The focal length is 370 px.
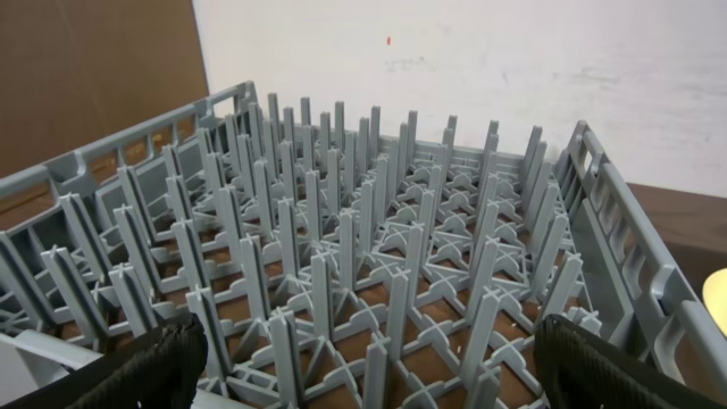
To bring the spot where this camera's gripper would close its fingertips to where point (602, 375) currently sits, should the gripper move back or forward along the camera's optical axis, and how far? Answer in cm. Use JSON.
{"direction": "back", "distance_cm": 2.7}

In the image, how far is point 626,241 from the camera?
11.36 inches

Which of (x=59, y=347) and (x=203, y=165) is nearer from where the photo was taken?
(x=59, y=347)

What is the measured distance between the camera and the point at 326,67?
60.0 cm

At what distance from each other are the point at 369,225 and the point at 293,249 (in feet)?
0.253

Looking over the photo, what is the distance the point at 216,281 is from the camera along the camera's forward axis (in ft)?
1.073

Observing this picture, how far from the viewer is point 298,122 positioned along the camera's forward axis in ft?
2.162

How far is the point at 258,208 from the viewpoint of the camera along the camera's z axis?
41.2cm

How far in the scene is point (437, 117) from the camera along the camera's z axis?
58.4cm

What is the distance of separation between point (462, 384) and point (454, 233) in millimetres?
178

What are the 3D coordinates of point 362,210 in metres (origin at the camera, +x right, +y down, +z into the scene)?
(-0.004, 0.005, 0.348)

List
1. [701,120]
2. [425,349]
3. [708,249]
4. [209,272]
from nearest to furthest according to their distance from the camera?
1. [425,349]
2. [209,272]
3. [708,249]
4. [701,120]

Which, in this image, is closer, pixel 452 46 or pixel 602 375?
pixel 602 375

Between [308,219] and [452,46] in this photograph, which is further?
[452,46]

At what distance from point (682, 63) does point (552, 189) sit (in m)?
0.277

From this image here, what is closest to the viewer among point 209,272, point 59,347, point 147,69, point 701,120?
point 59,347

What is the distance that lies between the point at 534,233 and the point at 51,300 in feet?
1.421

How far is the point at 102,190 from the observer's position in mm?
360

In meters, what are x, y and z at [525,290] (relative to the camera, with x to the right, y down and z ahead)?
(0.138, 0.074, 0.321)

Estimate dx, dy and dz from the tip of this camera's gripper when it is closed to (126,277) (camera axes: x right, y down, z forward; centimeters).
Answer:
(-13.6, 0.8, 11.3)

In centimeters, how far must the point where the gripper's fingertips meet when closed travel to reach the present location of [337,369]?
16.0

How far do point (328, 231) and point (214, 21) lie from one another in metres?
0.467

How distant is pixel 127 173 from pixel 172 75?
35.0 cm

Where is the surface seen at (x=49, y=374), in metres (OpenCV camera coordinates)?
(-0.159, 0.085, 0.183)

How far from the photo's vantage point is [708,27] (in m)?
0.436

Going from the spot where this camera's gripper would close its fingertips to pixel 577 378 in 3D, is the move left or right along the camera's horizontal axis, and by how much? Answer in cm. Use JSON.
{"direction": "right", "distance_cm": 4.5}

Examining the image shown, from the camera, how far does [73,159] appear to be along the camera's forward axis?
0.334m
